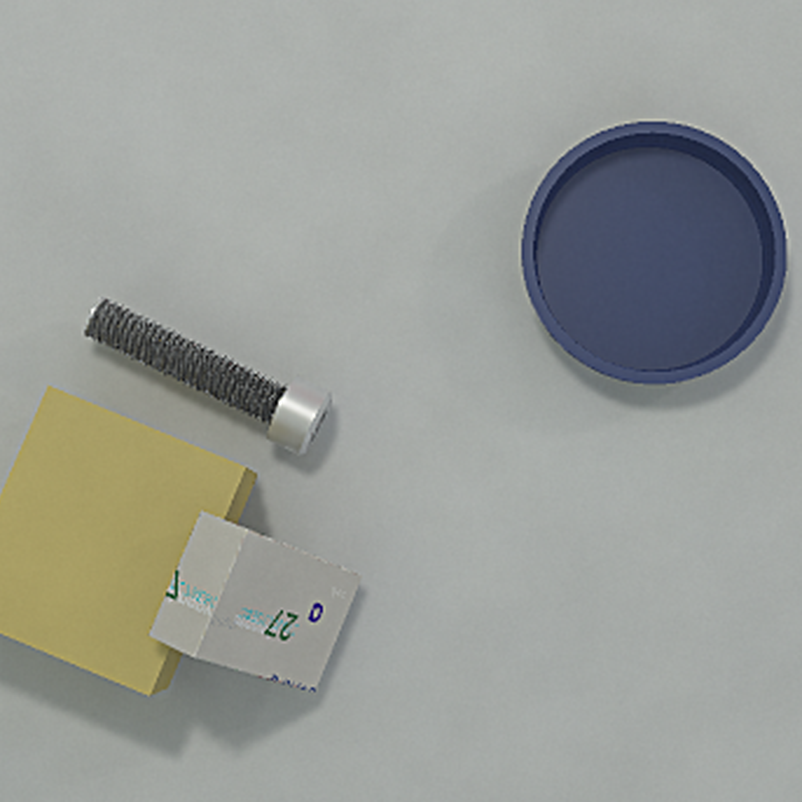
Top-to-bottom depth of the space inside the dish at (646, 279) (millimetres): 14 millimetres
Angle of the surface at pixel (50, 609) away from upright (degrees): 90°
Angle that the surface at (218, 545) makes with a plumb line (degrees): 57°
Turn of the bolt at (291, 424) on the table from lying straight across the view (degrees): 26°
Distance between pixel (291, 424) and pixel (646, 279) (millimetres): 137 millimetres
